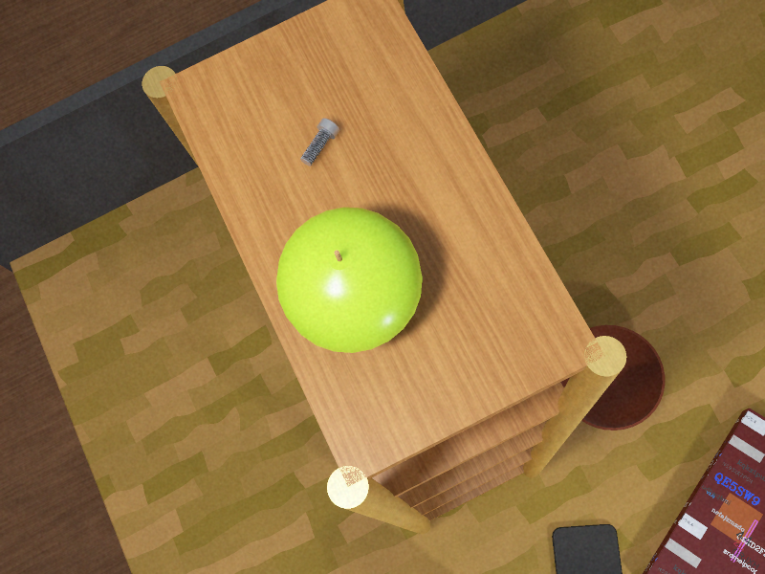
So how far is point (273,85) from the bolt seen at (319,141), in centimetres? Just the number. Answer: 5.3
Camera distance of point (729,514), in centimetres? Just the number. Answer: 104.8
which is nearer, point (607,427) or point (273,85) Answer: point (273,85)
How far from the camera would you say the bolt seen at (319,141) is, in centimetres? Just the number. Answer: 51.7
